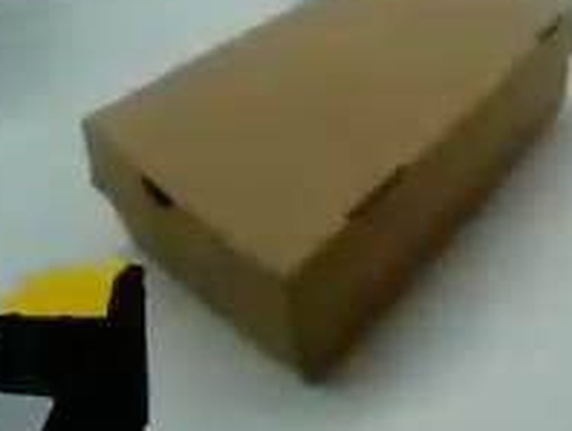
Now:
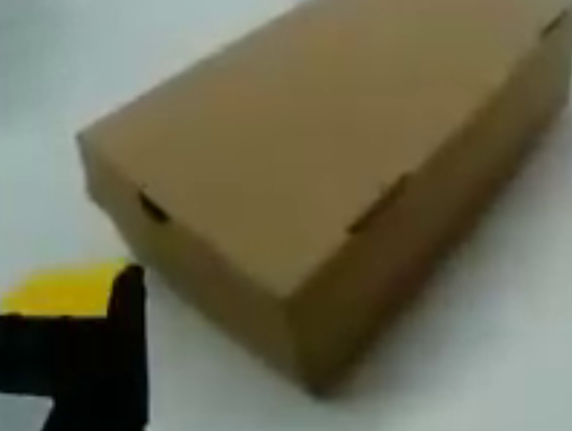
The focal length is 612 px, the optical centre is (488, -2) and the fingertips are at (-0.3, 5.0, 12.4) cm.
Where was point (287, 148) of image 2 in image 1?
[289, 139]
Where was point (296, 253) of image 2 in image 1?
[297, 235]
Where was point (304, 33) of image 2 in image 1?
[303, 31]
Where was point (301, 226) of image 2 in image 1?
[302, 212]
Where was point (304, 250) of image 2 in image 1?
[305, 232]
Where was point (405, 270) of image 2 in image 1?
[396, 267]
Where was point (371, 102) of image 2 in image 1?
[370, 98]
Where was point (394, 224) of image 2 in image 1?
[389, 216]
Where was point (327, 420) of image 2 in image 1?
[323, 407]
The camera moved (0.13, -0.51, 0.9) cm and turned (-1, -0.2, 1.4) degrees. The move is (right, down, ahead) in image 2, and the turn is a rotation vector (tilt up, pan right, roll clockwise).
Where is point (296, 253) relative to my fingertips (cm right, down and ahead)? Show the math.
In image 1: (297, 235)
Lens distortion: too large to triangulate
Estimated depth ~ 20.6 cm
Right of the camera ~ -7.2 cm
Down from the camera ~ 9.5 cm
Offset = (right, down, depth) - fingertips = (-7.2, 9.5, 20.6) - (-0.3, 5.0, 12.4) = (-6.9, 4.5, 8.2) cm
Between the fingers? no
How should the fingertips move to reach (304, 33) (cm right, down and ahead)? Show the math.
In image 1: (303, 31)
Lens distortion: small
With the camera's turn undone = (303, 31) rotated by (1, 0.2, -1.4) degrees = (306, 25)
Parallax in y = 25 - 33 = -8 px, too small to triangulate
Estimated depth ~ 35.5 cm
Right of the camera ~ -11.0 cm
Down from the camera ~ 2.1 cm
Offset = (right, down, depth) - fingertips = (-11.0, 2.1, 35.5) - (-0.3, 5.0, 12.4) = (-10.7, -2.9, 23.1) cm
Between the fingers? no
